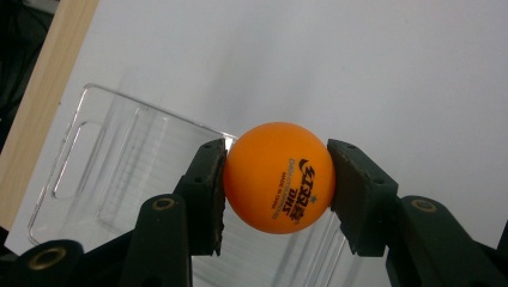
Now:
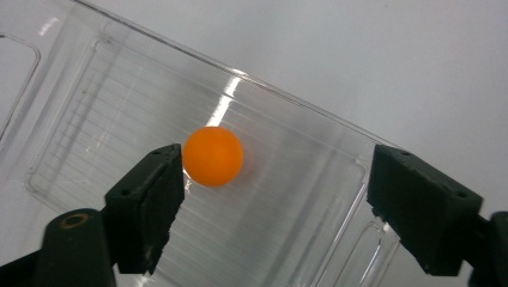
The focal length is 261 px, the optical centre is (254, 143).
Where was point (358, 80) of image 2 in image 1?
[327, 122]
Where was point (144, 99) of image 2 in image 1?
[176, 149]
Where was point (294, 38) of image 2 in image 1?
[278, 96]
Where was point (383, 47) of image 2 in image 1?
[342, 96]
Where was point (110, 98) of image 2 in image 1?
[152, 150]
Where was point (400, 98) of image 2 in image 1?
[358, 132]
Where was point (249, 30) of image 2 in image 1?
[246, 92]
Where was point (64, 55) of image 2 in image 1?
[115, 122]
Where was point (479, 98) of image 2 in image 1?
[414, 127]
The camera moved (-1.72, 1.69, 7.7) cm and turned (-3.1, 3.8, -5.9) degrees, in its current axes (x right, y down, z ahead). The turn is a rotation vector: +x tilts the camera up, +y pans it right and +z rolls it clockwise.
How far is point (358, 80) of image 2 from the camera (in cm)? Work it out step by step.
Same point in image 1: (327, 122)
Lens distortion: small
With the camera's turn undone = (327, 122) rotated by (3.1, -3.8, 5.9) degrees = (311, 115)
Shift in x = 311 - 358 = -47 px
Pixels from centre = 311 - 254 = 57 px
Depth = (focal length × move right - pixels from centre × move ahead) / shift = (261 × (-1.72) - 57 × 7.7) / (-47) = (-448.92 - 438.9) / (-47) = -887.82 / (-47) = 18.9 cm
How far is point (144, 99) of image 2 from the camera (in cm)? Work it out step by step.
Same point in image 1: (176, 149)
Lens distortion: small
With the camera's turn undone = (176, 149) rotated by (3.1, -3.8, 5.9) degrees = (157, 126)
Shift in y = 126 - 99 = 27 px
Pixels from centre = 126 - 143 = -17 px
Depth = (focal length × move down - pixels from centre × move ahead) / shift = (261 × 1.69 - (-17) × 7.7) / 27 = (441.09 - (-130.9)) / 27 = 571.99 / 27 = 21.2 cm
